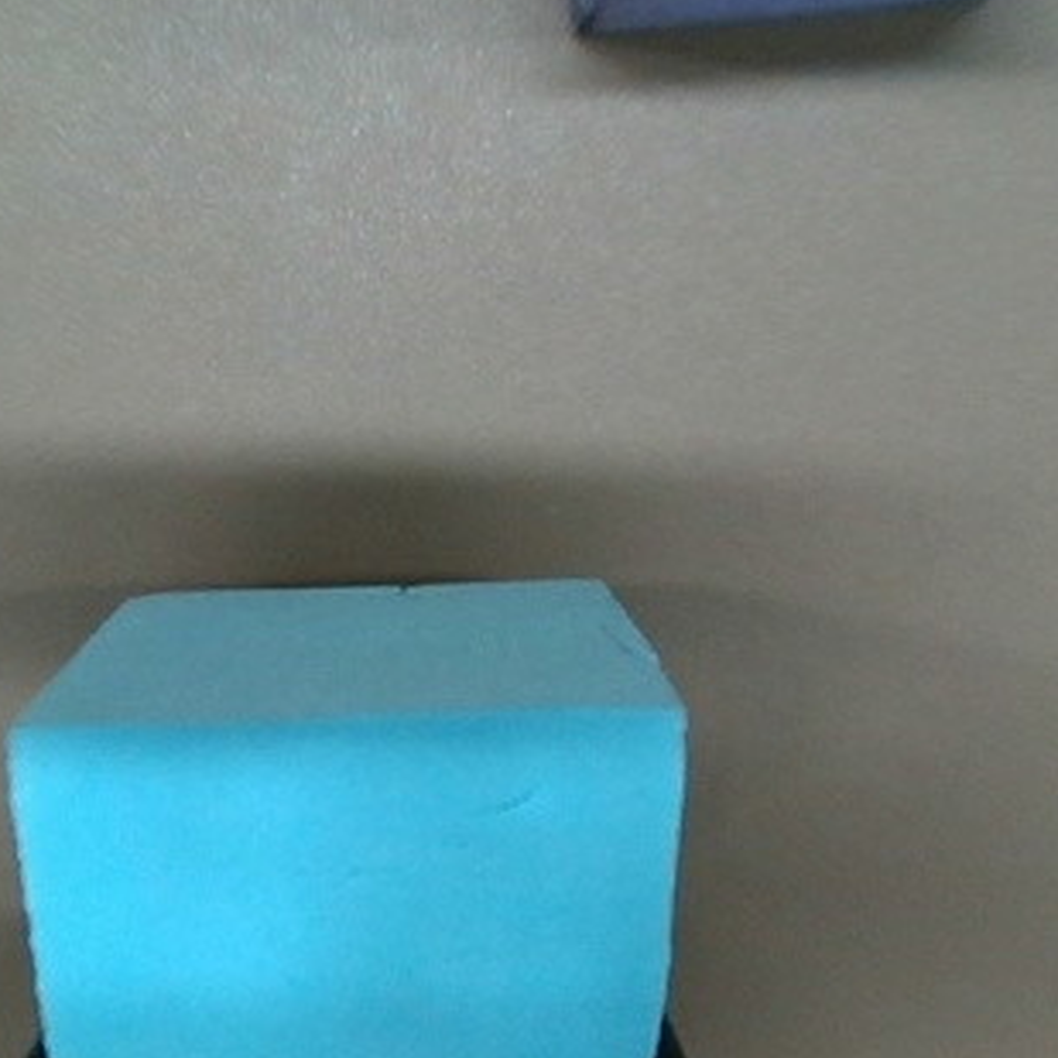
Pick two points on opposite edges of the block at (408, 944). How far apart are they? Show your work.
True span ≈ 5.9 cm
Edge pixels: (34, 958), (667, 935)
Span in pixels = √((667 − 34)² + (958 − 935)²) = 633 px
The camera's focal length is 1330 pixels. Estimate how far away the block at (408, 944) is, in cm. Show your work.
Depth = focal length × true span ÷ span in pixels = 1330 × 5.9 ÷ 633 = 12.4 cm
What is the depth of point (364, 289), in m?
0.185
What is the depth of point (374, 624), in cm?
15.2
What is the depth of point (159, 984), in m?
0.123
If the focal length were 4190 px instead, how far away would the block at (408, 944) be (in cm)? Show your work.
Depth = focal length × true span ÷ span in pixels = 4190 × 5.9 ÷ 633 = 39.1 cm
